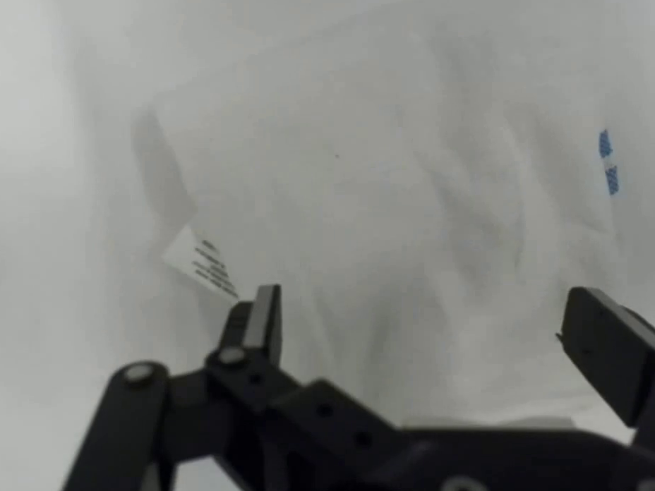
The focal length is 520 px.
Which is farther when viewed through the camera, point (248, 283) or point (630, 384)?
point (248, 283)

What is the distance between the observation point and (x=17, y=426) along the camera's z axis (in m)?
0.26

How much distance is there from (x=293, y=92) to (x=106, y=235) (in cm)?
10.2

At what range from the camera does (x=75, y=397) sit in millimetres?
252

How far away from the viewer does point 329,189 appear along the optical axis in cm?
21.4

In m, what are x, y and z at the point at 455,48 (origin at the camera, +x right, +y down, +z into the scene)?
(0.049, -0.075, 0.197)

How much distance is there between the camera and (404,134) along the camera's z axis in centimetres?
20.7

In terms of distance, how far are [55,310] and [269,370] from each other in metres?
0.17

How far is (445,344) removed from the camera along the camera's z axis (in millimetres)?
238

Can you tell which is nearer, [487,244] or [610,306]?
[610,306]

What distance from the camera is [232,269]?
22.4cm

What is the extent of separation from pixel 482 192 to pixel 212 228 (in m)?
0.11

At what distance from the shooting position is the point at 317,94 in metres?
0.20

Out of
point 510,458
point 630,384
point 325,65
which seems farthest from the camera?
point 325,65

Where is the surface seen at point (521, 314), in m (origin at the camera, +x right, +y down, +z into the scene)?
(0.086, 0.031, 0.230)

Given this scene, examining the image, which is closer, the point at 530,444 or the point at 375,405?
the point at 530,444

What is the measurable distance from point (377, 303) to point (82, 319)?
0.446 ft

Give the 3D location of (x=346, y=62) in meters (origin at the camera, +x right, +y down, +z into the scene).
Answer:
(0.007, -0.071, 0.201)

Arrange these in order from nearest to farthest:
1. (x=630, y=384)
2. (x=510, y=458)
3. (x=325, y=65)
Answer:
(x=510, y=458)
(x=630, y=384)
(x=325, y=65)

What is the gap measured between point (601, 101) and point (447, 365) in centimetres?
12.9

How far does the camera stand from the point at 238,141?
21.0 centimetres

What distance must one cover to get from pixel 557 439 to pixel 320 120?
0.486 ft

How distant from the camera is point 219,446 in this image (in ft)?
0.37
